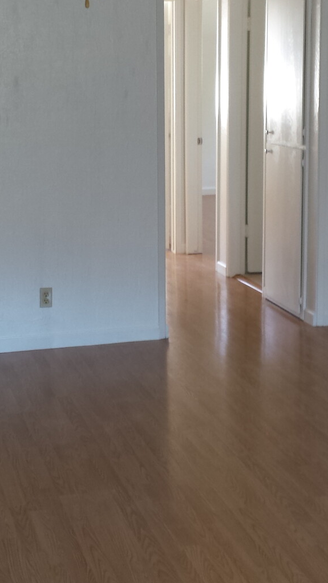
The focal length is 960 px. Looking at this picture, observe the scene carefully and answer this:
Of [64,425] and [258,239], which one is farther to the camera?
[258,239]

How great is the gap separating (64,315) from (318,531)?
99.7 inches

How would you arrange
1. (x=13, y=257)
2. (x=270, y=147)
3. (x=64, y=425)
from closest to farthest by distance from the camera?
(x=64, y=425), (x=13, y=257), (x=270, y=147)

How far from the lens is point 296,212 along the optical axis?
19.6ft

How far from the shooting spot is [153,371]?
510 cm

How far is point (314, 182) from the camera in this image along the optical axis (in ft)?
18.8

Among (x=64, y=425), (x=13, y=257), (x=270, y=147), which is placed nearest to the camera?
(x=64, y=425)

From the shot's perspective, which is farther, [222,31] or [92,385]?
[222,31]

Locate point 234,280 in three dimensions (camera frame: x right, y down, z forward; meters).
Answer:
(0.53, -0.08, 7.19)

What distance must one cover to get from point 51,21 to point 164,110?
778mm

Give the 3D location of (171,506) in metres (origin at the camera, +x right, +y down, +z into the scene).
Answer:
(0.03, 0.78, 3.53)

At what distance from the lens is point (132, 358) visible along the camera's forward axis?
5.33 m

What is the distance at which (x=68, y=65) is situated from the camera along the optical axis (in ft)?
17.1

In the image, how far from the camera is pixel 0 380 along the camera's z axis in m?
4.99

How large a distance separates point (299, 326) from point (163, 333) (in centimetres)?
85

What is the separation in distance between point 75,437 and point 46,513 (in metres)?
0.76

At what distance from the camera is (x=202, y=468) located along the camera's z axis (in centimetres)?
387

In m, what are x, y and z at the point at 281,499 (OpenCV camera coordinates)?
(0.43, 0.77, 3.59)

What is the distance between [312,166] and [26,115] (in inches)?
68.1

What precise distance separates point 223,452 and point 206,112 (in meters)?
8.28

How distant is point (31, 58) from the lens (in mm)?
5160

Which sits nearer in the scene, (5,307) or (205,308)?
(5,307)

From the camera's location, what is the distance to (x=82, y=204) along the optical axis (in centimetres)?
539
